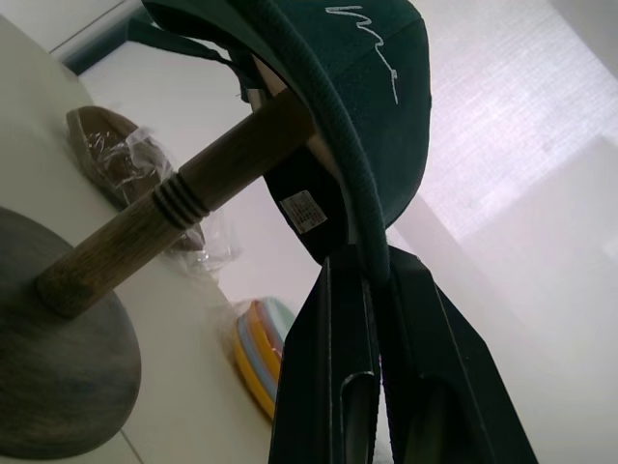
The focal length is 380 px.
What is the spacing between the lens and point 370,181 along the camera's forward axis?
0.07m

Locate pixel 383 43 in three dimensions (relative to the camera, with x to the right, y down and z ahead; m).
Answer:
(0.028, -0.065, 0.132)

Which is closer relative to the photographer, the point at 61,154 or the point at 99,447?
the point at 99,447

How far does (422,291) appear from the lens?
7.1 centimetres

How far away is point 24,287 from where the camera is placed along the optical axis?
0.17 meters

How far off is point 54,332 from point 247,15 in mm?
170

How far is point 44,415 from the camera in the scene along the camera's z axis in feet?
0.48

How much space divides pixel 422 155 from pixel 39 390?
0.18 meters

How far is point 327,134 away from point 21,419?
156 millimetres

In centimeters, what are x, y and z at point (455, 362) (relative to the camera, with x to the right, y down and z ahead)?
(2.4, 2.1, 6.1)

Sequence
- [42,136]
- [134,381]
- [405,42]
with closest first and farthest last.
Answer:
[405,42], [134,381], [42,136]

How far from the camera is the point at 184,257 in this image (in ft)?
1.54

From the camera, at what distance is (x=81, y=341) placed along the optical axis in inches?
7.24

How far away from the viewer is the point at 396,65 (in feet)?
0.44

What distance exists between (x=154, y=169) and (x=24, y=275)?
0.24 m

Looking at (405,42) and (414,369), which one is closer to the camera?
(414,369)

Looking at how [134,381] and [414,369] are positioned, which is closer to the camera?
[414,369]

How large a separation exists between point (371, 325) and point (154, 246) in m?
0.14

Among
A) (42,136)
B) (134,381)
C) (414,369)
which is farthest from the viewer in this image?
(42,136)

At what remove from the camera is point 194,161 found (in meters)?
0.17

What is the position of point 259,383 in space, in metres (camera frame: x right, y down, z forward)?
(-0.046, 0.155, 0.388)

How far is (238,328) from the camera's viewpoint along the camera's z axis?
16.94 inches

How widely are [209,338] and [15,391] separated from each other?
0.887ft
